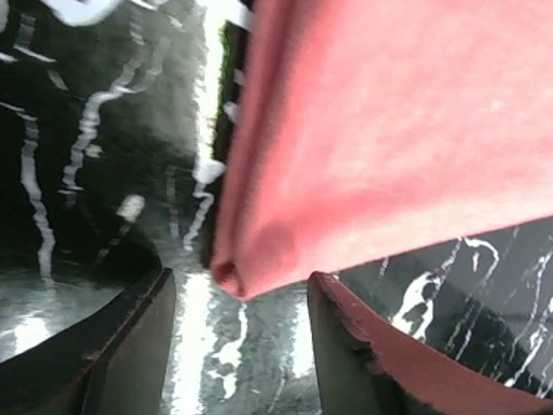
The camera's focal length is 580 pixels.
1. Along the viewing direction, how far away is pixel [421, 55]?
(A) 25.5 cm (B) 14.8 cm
(B) 14.8 cm
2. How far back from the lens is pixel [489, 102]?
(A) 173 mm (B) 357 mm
(A) 173 mm
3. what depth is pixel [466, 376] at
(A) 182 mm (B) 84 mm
(B) 84 mm
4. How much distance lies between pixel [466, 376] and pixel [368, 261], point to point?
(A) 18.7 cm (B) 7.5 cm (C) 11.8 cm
(C) 11.8 cm
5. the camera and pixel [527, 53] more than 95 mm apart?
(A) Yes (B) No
(A) Yes
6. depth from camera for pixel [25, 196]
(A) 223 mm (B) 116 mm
(B) 116 mm
